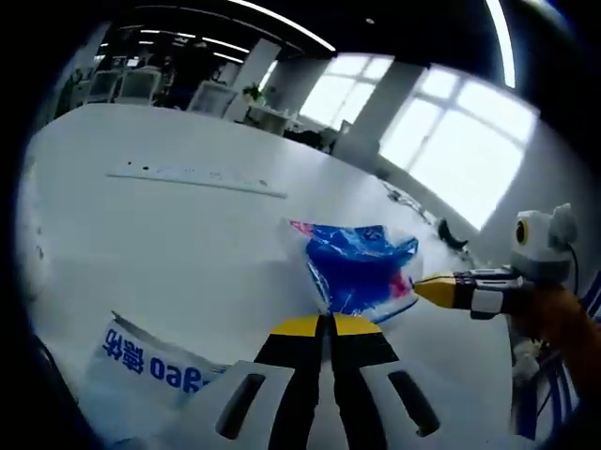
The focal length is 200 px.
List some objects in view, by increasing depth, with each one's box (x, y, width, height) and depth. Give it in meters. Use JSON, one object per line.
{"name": "white plastic strip", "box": [107, 161, 180, 38], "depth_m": 0.228}
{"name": "white office chair", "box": [187, 81, 51, 37], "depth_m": 1.285}
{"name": "green potted plant", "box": [242, 83, 21, 19], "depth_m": 2.503}

